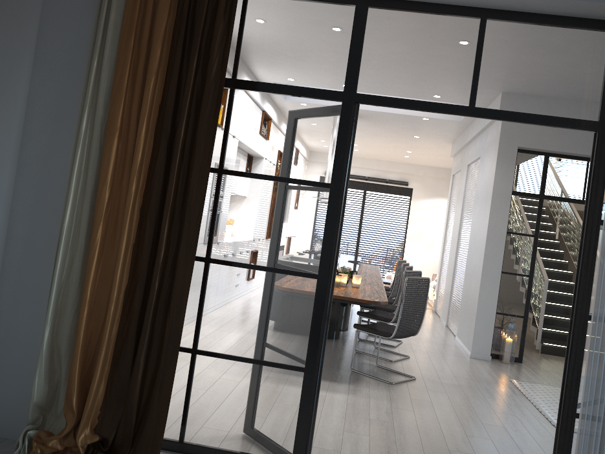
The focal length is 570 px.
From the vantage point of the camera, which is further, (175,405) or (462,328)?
(462,328)

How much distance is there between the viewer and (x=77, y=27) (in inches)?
125

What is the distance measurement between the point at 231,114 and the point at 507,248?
5137 millimetres

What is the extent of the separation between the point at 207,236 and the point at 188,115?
0.71m

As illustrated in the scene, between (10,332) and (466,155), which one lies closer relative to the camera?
(10,332)

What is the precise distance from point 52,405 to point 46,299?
0.56 metres

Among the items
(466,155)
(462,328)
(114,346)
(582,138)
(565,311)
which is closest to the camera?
(114,346)

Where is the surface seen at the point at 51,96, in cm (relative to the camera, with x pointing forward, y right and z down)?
(318, -139, -72)

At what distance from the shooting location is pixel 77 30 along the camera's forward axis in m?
3.17

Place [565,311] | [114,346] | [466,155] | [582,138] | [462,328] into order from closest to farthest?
1. [114,346]
2. [582,138]
3. [462,328]
4. [565,311]
5. [466,155]

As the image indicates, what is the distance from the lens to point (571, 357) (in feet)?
10.0

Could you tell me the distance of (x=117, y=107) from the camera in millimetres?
3033

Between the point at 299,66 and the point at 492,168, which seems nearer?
the point at 299,66

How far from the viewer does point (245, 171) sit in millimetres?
3278

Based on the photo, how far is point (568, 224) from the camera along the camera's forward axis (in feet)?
34.3

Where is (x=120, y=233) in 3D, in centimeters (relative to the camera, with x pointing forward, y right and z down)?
(304, -96, 3)

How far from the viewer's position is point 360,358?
630cm

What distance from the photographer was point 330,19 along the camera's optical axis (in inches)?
127

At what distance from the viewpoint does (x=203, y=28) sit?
299cm

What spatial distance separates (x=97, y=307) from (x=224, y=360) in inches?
29.6

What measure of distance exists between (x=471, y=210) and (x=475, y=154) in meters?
0.88

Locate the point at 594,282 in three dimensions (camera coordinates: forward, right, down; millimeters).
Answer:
(3052, 1566, 294)

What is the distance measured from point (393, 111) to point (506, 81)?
628cm
